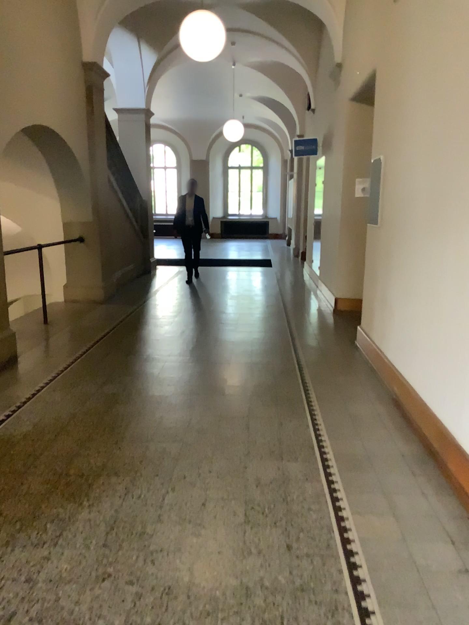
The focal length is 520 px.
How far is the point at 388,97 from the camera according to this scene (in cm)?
437

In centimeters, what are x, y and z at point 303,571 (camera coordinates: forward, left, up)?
(207, -28, -106)

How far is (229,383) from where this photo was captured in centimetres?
427

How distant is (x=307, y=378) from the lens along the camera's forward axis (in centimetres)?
441

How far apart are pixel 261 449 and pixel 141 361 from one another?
2.01 metres

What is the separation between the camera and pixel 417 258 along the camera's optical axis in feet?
11.3

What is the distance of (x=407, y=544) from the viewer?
2246 millimetres

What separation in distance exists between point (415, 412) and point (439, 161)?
156cm

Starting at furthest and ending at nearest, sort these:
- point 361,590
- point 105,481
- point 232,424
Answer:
point 232,424 → point 105,481 → point 361,590

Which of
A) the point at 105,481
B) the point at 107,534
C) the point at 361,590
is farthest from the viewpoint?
the point at 105,481

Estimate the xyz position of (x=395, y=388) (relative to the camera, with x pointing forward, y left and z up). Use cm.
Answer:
(385, -121, -61)

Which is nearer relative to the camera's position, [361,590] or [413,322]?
[361,590]

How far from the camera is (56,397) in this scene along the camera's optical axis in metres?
3.93

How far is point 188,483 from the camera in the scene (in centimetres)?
273

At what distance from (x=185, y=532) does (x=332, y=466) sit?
970 mm

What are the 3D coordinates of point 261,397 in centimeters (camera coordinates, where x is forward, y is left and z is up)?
(395, -21, -70)

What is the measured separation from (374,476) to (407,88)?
271 cm

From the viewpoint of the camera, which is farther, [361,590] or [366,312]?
[366,312]

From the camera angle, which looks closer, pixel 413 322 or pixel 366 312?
pixel 413 322

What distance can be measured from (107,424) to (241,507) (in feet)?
4.24

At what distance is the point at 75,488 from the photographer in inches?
105

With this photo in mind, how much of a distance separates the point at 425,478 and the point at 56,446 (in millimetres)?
2136

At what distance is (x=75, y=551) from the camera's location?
2178mm
